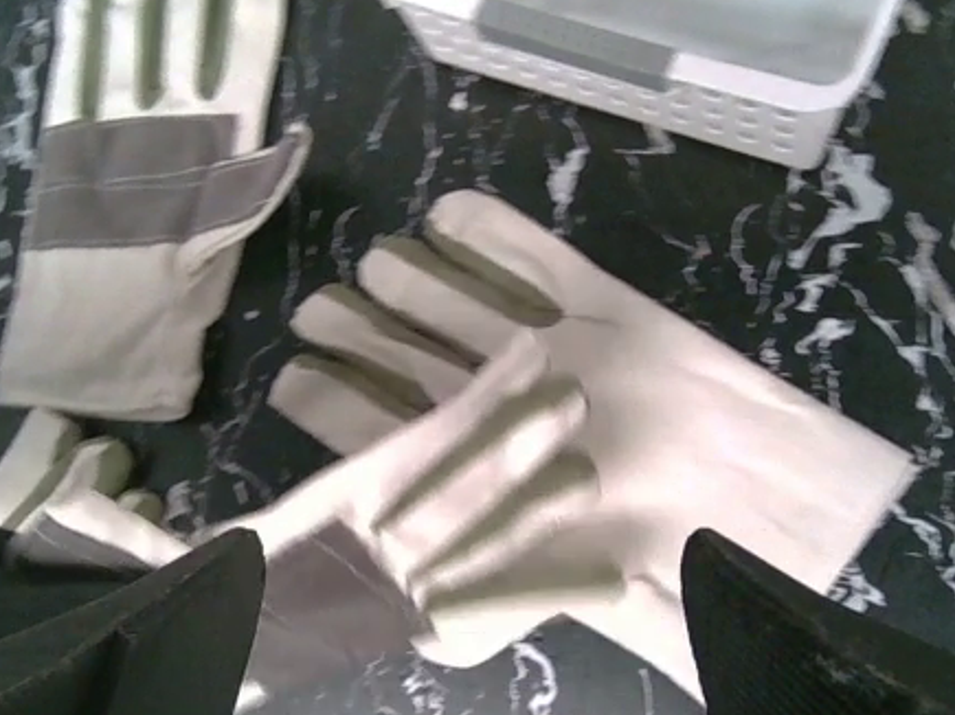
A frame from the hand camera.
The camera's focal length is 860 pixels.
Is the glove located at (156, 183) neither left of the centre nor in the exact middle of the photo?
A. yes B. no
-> B. no
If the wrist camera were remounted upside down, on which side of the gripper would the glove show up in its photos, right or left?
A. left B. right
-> B. right
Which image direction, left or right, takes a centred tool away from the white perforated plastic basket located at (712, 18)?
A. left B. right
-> A. left
